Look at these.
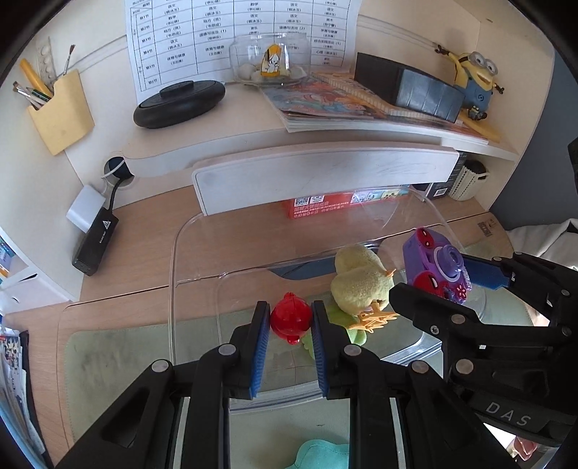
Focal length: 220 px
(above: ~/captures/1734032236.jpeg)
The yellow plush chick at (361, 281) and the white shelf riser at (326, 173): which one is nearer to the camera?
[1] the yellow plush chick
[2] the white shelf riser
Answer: 2
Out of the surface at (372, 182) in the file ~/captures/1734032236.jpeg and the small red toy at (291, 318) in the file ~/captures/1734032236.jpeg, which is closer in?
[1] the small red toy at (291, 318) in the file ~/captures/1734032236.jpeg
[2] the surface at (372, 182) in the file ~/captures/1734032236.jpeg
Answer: 1
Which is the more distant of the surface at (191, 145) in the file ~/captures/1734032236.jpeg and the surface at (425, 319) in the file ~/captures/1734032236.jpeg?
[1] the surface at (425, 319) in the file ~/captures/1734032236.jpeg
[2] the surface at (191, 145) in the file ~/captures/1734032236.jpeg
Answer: 2
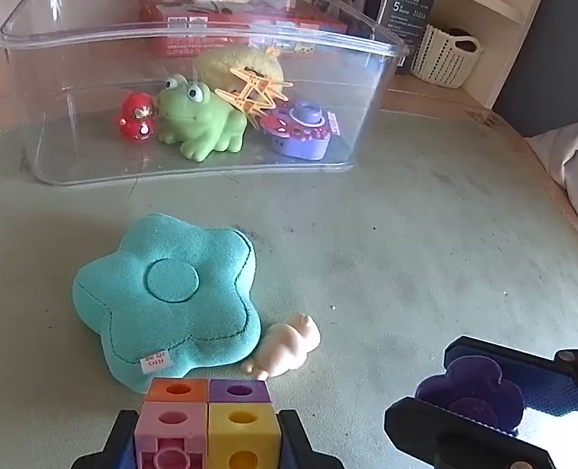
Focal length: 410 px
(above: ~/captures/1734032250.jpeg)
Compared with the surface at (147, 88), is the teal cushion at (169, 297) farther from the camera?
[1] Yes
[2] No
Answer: 2
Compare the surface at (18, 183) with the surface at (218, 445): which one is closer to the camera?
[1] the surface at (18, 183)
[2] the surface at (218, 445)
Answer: 2
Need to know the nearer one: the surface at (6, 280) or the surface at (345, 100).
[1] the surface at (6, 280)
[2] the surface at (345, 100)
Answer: 1
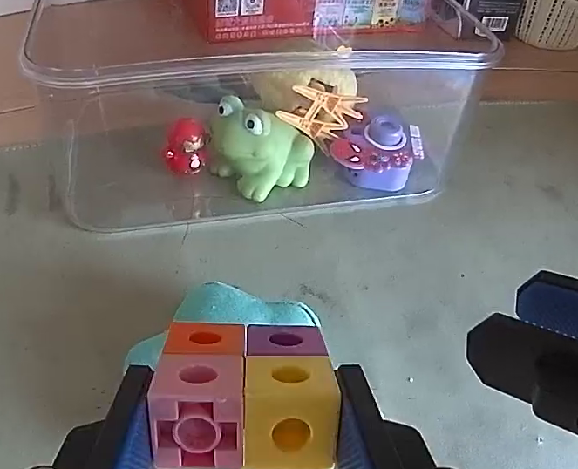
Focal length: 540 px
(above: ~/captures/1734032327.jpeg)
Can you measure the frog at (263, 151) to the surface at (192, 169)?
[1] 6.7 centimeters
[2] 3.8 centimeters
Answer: 2
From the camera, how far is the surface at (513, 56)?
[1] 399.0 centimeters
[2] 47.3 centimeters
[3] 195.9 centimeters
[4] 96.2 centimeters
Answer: 2
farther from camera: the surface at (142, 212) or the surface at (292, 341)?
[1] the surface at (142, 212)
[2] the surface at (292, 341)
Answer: 1
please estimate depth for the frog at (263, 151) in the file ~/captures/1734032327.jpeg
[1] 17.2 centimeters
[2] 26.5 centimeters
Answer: 2
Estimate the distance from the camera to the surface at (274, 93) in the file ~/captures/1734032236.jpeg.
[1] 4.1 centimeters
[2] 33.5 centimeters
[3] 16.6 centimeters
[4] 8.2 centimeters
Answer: 3
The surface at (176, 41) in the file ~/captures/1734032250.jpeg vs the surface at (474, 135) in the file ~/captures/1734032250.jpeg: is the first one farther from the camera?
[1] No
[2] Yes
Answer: 1
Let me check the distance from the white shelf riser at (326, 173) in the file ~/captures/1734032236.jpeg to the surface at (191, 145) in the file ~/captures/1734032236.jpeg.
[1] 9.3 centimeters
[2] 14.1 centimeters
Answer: 1
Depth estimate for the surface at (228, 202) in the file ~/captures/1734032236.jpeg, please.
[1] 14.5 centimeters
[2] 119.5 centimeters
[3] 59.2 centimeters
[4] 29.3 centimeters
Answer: 1
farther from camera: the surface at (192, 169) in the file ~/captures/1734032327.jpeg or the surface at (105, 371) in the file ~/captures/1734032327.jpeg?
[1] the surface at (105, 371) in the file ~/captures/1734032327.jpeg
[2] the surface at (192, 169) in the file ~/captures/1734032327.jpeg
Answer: 2
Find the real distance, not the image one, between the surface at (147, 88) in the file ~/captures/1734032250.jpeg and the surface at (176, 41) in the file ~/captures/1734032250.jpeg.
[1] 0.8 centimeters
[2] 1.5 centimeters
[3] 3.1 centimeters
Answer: 3
